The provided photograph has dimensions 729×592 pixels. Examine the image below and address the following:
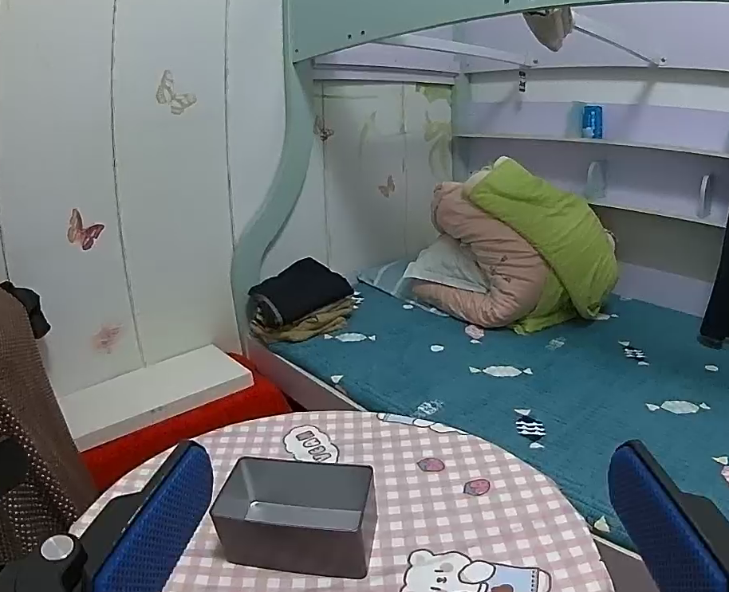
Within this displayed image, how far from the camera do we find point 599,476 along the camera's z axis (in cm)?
85.4

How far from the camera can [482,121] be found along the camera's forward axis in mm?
2109

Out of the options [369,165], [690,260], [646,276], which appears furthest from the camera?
[369,165]

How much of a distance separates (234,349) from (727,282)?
1.690 meters

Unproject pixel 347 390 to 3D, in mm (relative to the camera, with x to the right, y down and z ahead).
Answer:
(-47, 251, 1303)

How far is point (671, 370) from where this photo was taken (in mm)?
1207

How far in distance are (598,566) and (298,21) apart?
1.714 meters

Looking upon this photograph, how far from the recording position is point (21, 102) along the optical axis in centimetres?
110.2

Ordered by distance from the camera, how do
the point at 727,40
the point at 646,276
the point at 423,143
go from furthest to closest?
1. the point at 423,143
2. the point at 646,276
3. the point at 727,40

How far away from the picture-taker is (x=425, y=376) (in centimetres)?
132.0

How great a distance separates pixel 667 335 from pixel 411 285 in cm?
94.3

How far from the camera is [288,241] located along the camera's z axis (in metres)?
1.796

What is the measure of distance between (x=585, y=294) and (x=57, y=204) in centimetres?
168.4

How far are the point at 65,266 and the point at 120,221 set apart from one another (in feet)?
0.736

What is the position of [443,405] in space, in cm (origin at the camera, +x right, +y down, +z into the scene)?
(18.9, 26.8, 117.2)

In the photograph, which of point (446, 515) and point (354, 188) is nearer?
point (446, 515)

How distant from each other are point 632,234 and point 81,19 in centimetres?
206.9

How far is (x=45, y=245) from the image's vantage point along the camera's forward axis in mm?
1257

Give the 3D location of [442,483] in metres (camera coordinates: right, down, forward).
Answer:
(0.085, 0.210, 0.521)

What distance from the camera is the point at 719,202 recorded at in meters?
1.354

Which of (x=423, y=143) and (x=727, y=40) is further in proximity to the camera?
(x=423, y=143)

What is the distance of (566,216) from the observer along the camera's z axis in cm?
153.5

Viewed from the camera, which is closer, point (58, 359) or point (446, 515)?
point (446, 515)
